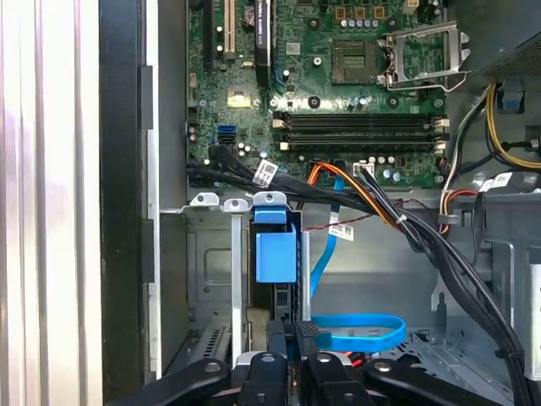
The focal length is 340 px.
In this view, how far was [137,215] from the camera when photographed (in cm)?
16.0

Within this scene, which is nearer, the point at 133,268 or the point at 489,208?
the point at 133,268

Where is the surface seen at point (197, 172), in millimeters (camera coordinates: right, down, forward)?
(-60, -29, 280)

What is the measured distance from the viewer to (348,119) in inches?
12.24

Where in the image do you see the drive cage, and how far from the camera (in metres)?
(216, 279), 0.332 metres

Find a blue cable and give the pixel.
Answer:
[365,344]

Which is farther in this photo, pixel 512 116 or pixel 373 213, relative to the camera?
pixel 512 116

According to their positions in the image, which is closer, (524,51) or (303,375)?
(303,375)

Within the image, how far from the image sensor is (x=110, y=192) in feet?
0.522

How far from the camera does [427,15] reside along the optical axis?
0.315 meters

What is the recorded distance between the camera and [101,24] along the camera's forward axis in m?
0.159

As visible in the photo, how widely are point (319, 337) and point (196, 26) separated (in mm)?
298

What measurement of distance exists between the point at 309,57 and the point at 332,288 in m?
0.226

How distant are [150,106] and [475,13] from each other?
0.937ft

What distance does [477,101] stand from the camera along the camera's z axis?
1.060 feet

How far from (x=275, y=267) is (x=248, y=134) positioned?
0.174 metres

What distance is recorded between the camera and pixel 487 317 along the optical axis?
0.684 feet

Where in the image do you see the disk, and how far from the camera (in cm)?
[275, 253], 17.6 cm

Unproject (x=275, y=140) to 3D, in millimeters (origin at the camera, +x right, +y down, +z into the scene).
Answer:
(6, -62, 309)

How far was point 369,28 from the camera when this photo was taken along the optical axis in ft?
1.036
